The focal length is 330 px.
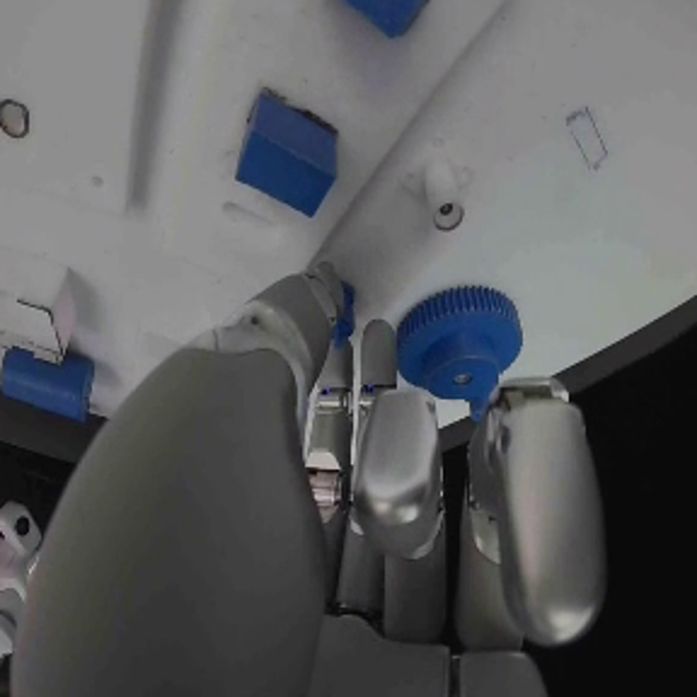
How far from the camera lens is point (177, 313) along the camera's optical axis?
14.1 centimetres

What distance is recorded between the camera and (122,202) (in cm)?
8.7

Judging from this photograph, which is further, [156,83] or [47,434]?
[47,434]

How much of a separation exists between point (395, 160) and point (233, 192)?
49 millimetres

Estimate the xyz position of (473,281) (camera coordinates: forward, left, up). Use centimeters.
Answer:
(13.2, -5.1, 2.3)

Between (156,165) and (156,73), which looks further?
(156,165)

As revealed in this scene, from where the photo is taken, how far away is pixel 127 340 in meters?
0.154

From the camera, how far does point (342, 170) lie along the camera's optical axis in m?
0.089

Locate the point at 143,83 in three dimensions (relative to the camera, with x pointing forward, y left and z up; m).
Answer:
(0.066, 0.049, 0.059)

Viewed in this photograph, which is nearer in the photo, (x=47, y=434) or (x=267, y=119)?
(x=267, y=119)

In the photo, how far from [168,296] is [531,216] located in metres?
0.149

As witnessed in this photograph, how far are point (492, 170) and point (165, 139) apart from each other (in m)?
0.099

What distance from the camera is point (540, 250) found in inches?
4.65

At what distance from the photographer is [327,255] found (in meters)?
0.123

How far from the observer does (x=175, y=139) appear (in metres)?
0.083

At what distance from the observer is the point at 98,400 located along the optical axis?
0.210 meters

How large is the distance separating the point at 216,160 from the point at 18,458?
4.240ft

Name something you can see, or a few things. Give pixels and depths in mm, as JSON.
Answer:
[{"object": "blue gear", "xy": [461, 344], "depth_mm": 136}]
